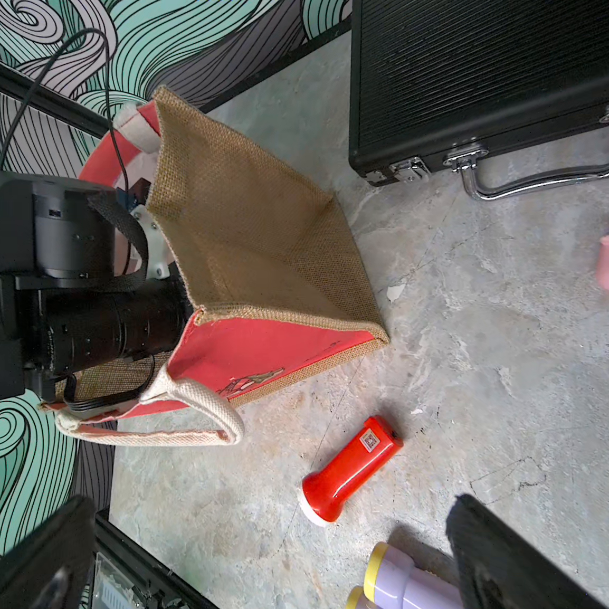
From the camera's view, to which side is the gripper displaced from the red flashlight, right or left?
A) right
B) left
B
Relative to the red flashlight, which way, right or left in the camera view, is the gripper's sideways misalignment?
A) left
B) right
A
